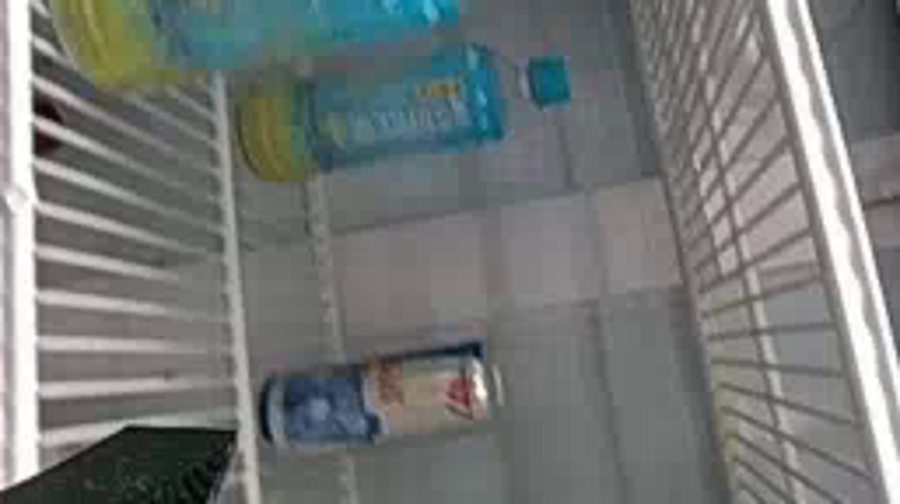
The physical width of the can comes out to 1.6 inches.
The physical length of the can comes to roughly 5.2 inches.
The range from the camera to the can is 16.3 inches.
